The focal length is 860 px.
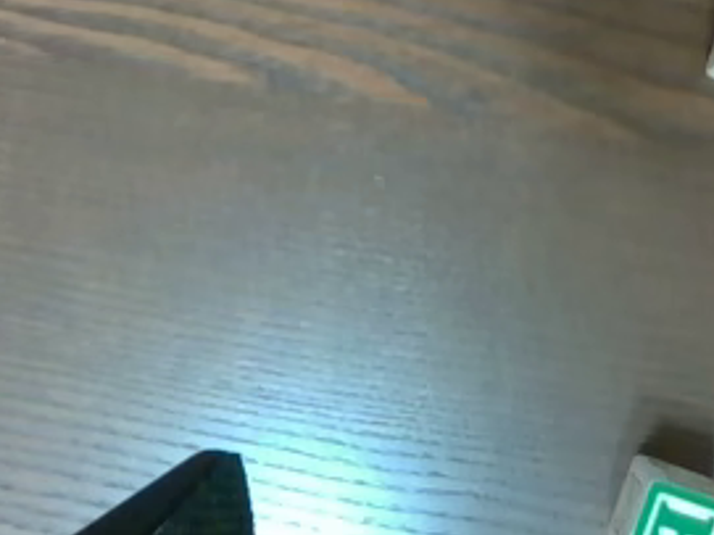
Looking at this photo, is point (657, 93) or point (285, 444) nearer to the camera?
point (657, 93)

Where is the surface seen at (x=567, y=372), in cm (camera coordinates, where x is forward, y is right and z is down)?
(29.8, 7.5, 3.7)

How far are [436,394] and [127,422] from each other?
10.6 centimetres

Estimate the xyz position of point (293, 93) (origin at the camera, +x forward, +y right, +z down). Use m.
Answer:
(0.306, -0.021, -0.061)

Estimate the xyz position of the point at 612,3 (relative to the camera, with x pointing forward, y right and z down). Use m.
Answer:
(0.289, 0.091, -0.094)

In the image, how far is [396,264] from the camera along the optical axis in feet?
1.00

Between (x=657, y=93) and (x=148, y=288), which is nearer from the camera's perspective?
(x=657, y=93)

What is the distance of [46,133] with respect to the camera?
0.32 metres

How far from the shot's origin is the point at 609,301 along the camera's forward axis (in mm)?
295

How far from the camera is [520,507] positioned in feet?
0.99

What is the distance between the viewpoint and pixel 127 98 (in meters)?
0.31

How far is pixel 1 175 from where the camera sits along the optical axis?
32.2cm

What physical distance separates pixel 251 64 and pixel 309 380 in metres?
0.11

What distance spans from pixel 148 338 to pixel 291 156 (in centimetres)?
8.0

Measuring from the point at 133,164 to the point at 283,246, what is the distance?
0.06m

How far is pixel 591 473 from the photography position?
0.979 ft

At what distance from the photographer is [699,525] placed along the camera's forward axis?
264 mm

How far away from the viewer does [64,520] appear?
1.062ft

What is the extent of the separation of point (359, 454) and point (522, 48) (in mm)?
153

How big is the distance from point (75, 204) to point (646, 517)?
0.721ft

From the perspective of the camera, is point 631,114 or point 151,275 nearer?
point 631,114
